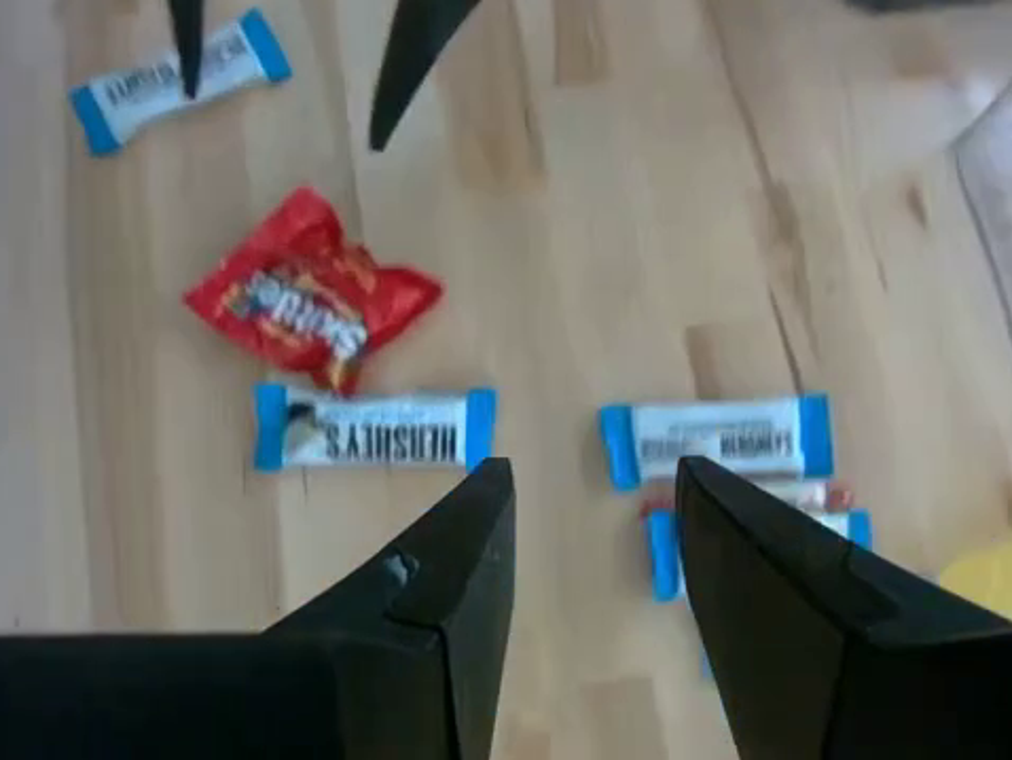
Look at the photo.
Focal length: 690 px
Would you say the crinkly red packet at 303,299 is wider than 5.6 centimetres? yes
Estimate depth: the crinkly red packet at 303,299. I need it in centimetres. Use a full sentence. From where the picture was taken, the crinkly red packet at 303,299 is about 27.8 centimetres away.
